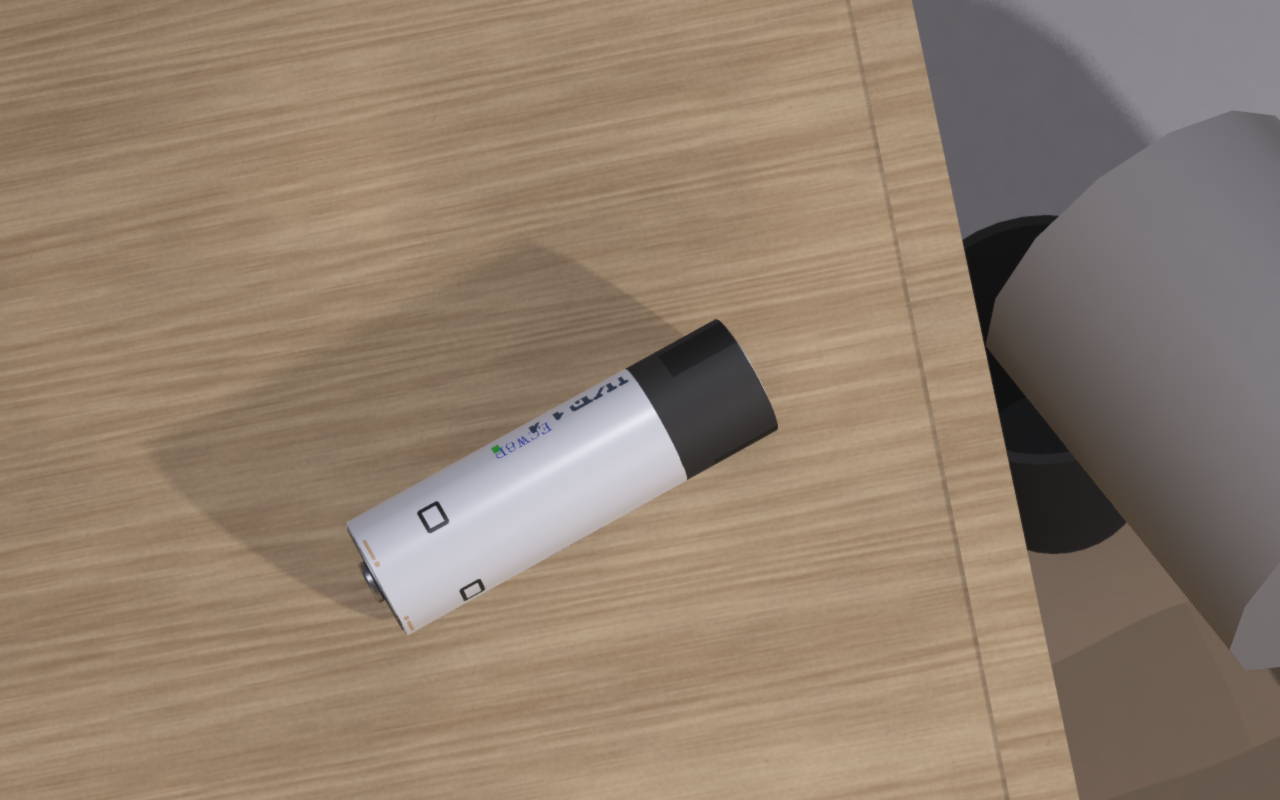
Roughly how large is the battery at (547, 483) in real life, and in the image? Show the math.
Actual span ≈ 7.2 cm
Opposite edges: (367, 583), (754, 370)
Span in the image = √((754 - 367)² + (583 - 370)²) = 442 px
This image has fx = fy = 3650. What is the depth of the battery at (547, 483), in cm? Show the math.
Distance = focal length × actual span / span in the image = 3650 × 7.2 / 442 = 59.5 cm
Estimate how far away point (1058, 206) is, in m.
1.117
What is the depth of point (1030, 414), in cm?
108.2
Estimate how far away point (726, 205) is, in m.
0.629
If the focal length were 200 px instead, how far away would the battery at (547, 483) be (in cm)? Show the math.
Distance = focal length × actual span / span in the image = 200 × 7.2 / 442 = 3.3 cm
